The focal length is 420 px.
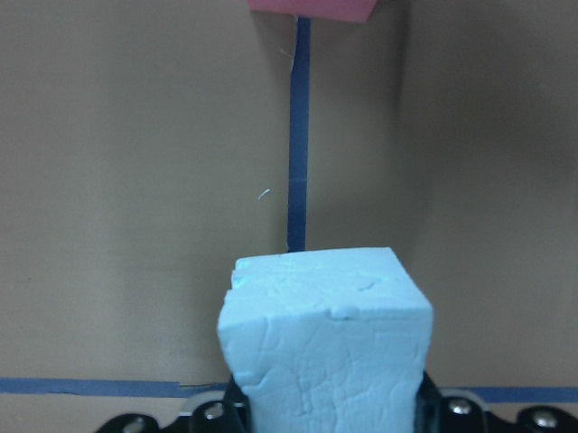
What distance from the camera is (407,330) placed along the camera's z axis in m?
0.119

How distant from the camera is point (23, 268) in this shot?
229mm

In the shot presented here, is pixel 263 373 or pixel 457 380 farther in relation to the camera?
pixel 457 380

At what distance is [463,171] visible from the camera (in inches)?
8.79

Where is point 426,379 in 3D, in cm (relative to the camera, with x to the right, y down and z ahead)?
(4.0, 4.8, 12.5)

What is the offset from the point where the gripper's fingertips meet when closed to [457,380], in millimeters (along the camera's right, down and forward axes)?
(83, 36, 81)

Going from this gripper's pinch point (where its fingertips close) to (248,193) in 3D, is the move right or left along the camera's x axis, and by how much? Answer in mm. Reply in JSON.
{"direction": "left", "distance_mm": 35}

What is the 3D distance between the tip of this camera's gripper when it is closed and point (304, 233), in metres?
0.084

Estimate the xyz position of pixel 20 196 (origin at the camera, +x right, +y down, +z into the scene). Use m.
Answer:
(-0.144, -0.012, 0.223)

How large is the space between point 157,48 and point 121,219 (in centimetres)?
9.1

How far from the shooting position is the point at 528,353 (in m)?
0.240

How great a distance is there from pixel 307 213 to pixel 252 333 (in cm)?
11.4

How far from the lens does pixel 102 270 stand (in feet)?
0.753

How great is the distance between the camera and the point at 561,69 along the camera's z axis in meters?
0.216

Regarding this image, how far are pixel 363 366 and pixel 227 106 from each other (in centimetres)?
14.9

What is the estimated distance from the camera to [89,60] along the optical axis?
0.212 m

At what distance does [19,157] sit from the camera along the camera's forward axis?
21.9 centimetres

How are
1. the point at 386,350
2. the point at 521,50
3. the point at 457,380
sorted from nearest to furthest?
the point at 386,350 → the point at 521,50 → the point at 457,380

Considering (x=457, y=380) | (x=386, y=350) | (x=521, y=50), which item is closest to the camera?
(x=386, y=350)

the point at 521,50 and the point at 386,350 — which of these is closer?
the point at 386,350

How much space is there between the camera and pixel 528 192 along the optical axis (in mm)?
225

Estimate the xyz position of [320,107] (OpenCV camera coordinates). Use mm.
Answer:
(15, -57, 217)

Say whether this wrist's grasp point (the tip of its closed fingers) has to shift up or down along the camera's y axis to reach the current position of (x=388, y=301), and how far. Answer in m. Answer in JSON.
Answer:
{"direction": "up", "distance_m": 0.033}

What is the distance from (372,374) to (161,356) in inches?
6.11

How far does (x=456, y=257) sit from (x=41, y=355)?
23.9 centimetres

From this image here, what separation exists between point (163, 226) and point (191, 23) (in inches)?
4.16

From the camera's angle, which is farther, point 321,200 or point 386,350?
point 321,200
